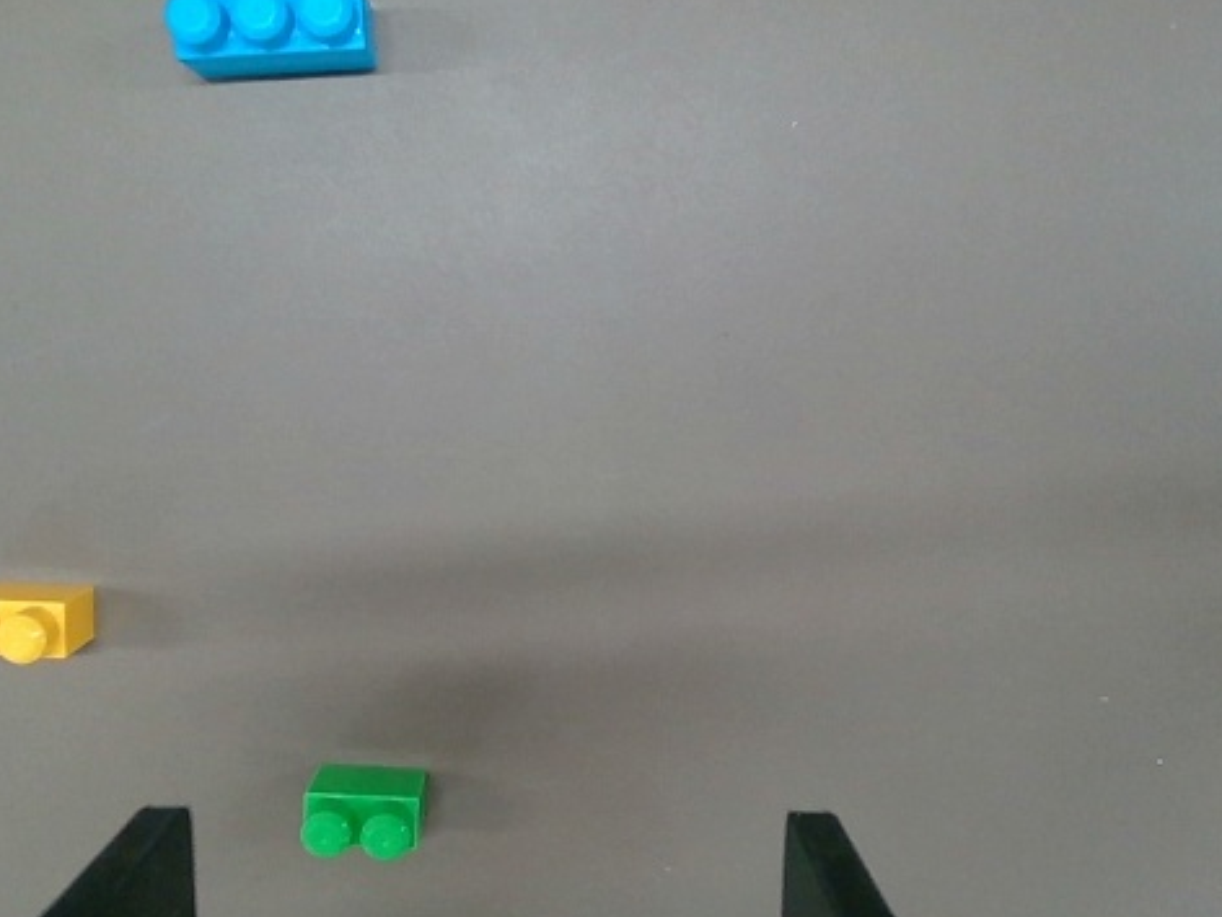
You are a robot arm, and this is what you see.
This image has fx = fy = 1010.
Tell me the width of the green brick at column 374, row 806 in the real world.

Width-wise, the green brick at column 374, row 806 comes in at 6.5 centimetres.

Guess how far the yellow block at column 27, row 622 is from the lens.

The distance from the camera to the yellow block at column 27, row 622 is 51.6 centimetres.

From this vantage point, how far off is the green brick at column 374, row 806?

The distance between the camera and the green brick at column 374, row 806 comes out to 54.3 centimetres.

